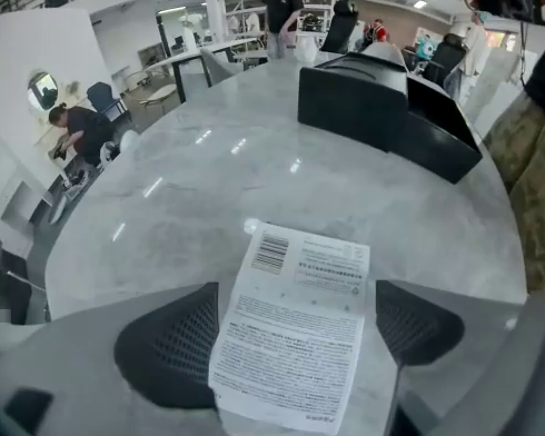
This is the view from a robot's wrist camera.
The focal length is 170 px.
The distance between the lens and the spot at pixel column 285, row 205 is 17 cm.
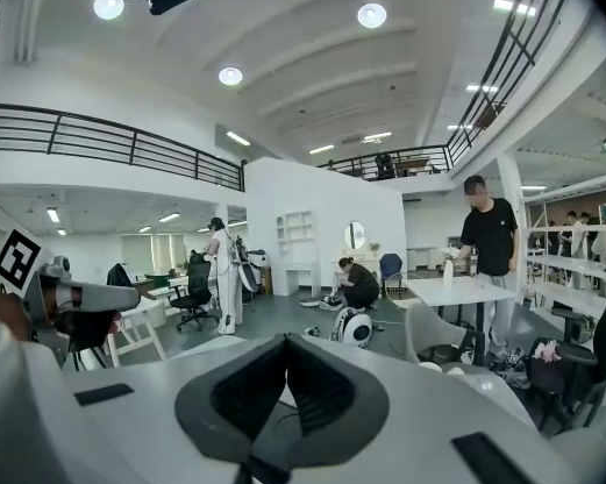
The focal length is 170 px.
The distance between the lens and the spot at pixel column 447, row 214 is 499 cm.
